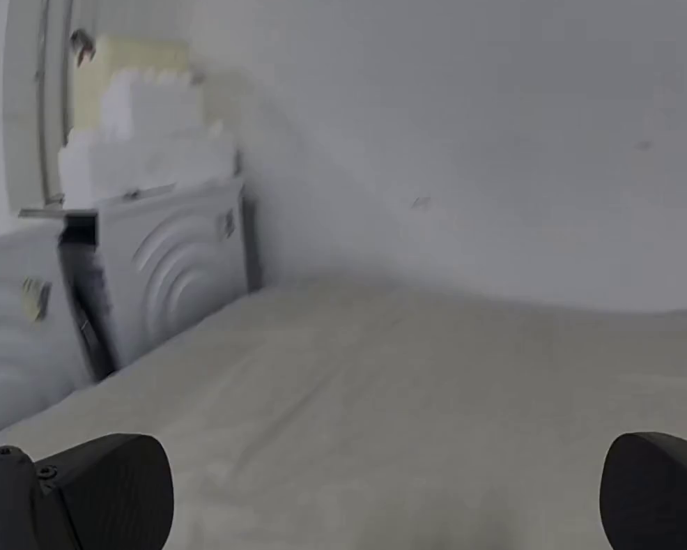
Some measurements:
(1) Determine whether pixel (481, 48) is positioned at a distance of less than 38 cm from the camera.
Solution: no
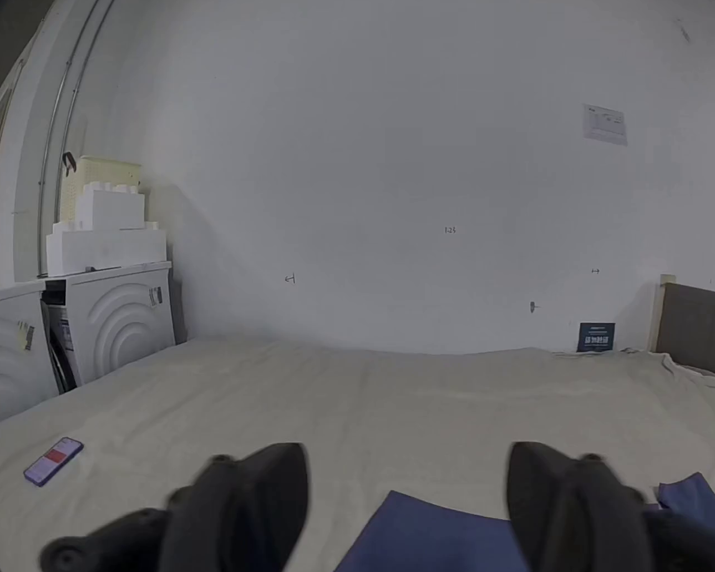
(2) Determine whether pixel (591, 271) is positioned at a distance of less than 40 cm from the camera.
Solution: no
